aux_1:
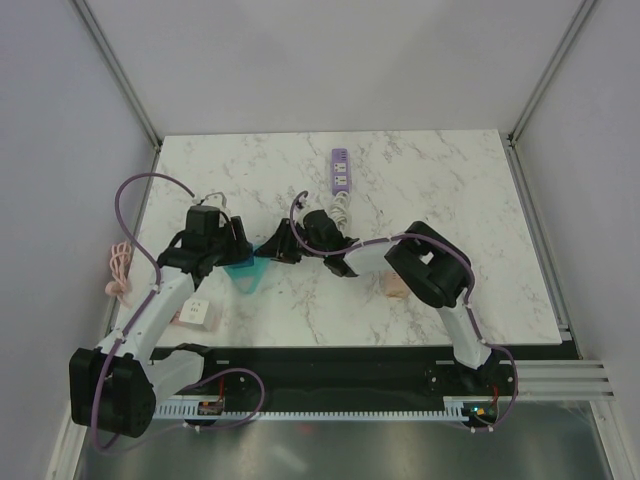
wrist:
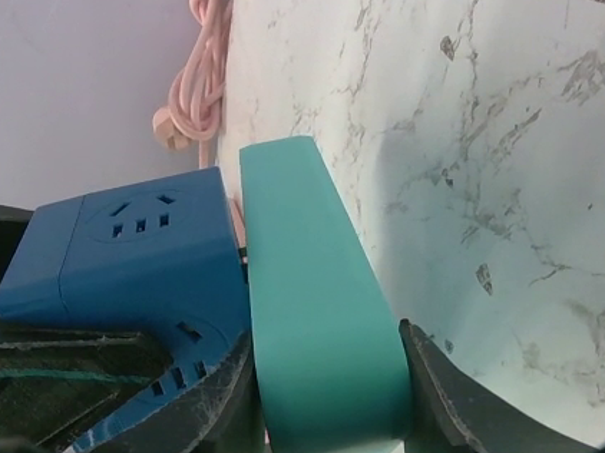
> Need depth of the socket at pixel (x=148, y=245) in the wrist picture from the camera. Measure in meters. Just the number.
0.145
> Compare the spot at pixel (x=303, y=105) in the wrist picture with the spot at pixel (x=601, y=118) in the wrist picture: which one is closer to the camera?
spot at pixel (x=601, y=118) in the wrist picture
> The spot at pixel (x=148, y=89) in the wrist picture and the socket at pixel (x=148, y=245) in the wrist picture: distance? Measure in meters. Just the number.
0.408
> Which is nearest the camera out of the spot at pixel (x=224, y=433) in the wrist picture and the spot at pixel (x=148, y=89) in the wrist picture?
spot at pixel (x=224, y=433) in the wrist picture
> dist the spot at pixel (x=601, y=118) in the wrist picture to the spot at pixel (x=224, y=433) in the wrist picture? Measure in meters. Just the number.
0.126
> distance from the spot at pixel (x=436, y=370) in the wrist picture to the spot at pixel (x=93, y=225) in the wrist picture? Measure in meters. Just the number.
0.103
